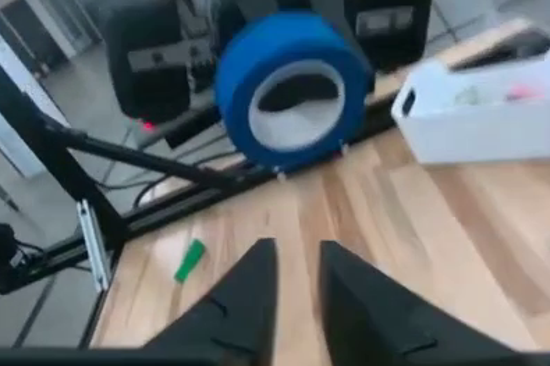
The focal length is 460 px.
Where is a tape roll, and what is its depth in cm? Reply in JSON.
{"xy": [287, 57], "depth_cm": 17.4}
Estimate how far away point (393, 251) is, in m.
0.496
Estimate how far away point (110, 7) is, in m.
0.219
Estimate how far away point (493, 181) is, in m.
0.506
